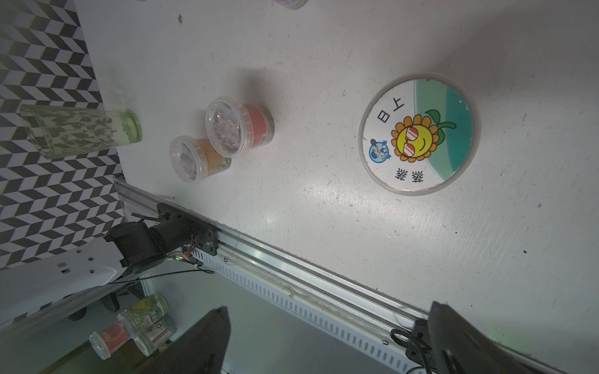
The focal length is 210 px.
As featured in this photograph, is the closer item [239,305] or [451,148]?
[451,148]

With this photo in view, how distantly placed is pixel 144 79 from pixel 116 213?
427mm

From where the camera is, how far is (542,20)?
0.164 m

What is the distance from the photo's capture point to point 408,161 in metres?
0.160

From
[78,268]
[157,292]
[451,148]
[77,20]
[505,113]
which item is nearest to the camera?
[451,148]

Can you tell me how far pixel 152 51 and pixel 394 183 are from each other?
1.500 feet

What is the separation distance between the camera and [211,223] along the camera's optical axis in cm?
43.7

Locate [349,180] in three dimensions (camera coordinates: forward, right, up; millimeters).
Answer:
(275, 48, 18)

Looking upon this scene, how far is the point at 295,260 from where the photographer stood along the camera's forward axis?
36.2 centimetres

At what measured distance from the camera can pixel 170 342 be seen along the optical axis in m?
0.696

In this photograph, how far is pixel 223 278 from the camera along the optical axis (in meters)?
0.480

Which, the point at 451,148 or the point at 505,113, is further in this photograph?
the point at 505,113

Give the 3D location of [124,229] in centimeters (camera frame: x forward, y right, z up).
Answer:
(37.4, -33.9, -5.7)

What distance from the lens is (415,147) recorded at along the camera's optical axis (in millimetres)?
155

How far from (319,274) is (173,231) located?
0.319m

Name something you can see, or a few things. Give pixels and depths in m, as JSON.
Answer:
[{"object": "tumbler", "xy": [81, 132], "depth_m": 0.358}, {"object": "sunflower jar", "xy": [420, 134], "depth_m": 0.152}]

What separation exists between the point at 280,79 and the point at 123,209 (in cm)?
65.1

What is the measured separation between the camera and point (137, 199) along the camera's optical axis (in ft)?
1.804
